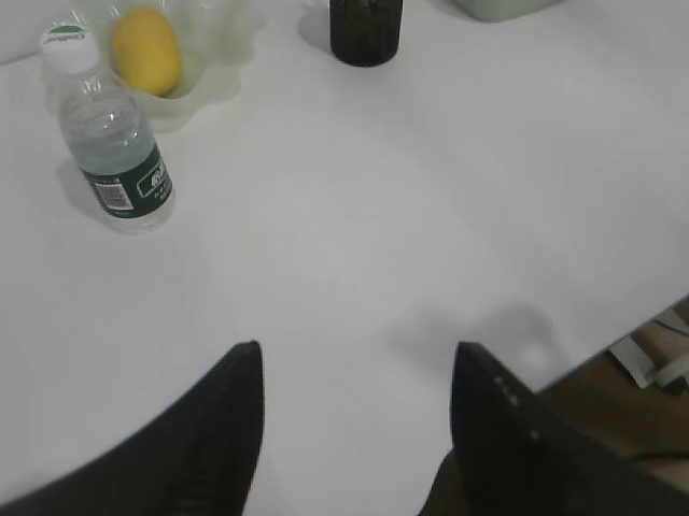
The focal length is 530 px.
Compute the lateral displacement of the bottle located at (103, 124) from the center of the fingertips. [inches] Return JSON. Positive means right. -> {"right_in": -6.8}
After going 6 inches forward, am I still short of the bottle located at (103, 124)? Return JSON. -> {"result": true}
